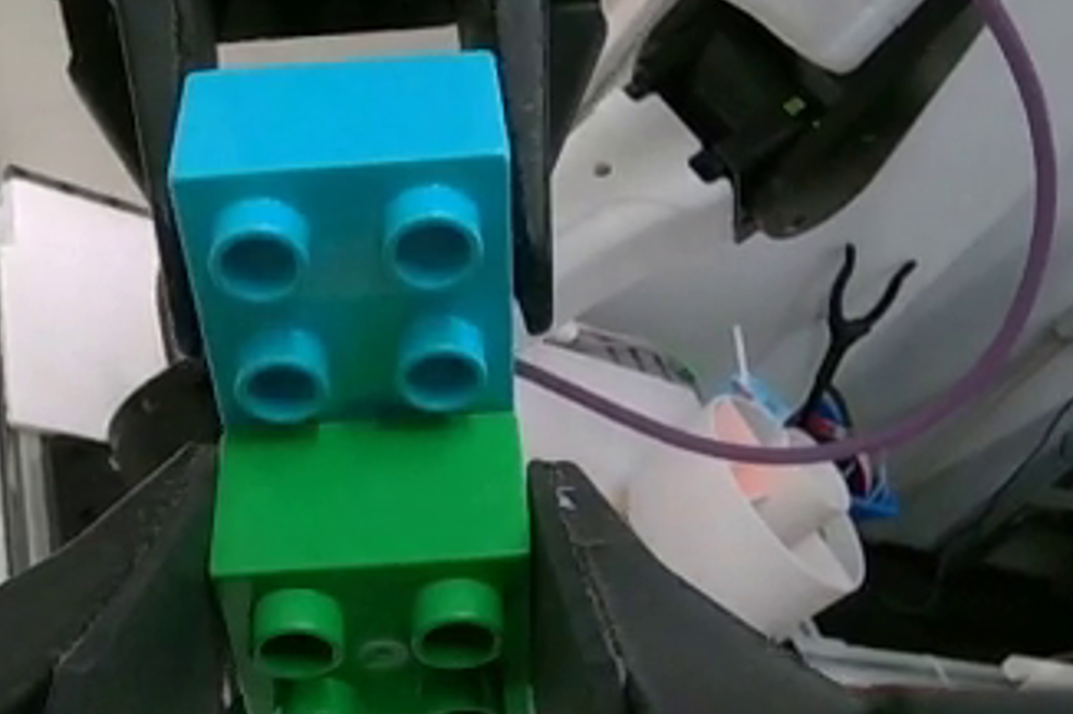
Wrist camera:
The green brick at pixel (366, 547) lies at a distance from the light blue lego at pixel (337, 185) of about 3.5 centimeters.
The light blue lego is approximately 3.0 centimeters in width.
